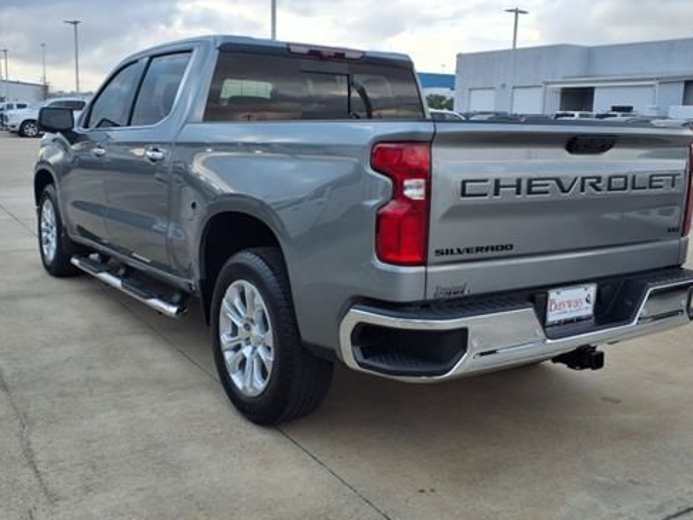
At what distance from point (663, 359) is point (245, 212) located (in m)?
2.99

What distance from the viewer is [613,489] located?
3.22 metres

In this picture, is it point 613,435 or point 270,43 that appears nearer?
point 613,435

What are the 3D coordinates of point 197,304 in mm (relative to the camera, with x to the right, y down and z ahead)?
(-1162, 343, 5850)

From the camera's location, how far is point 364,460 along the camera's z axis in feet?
11.3

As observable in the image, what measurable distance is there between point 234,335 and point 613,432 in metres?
1.99

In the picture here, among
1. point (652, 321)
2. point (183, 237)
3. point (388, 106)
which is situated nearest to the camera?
point (652, 321)

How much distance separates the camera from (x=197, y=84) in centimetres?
437

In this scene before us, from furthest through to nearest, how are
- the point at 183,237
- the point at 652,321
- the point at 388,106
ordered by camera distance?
1. the point at 388,106
2. the point at 183,237
3. the point at 652,321

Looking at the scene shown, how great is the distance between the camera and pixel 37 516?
9.56 ft

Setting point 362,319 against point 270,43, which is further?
point 270,43

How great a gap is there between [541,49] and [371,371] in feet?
156

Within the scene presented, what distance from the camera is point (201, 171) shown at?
157 inches

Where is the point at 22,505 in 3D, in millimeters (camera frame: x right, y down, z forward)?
(-1280, 966, 2990)

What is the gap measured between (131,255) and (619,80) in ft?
135

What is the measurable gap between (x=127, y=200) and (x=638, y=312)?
3.26m

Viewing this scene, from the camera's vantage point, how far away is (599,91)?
4318 cm

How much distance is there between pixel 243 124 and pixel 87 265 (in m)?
2.60

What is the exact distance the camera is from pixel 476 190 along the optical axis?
9.43 ft

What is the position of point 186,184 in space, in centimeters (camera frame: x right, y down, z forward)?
(-90, -42, 417)

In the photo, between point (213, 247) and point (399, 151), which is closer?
point (399, 151)

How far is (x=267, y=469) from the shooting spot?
10.9 feet

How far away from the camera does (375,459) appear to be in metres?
3.45
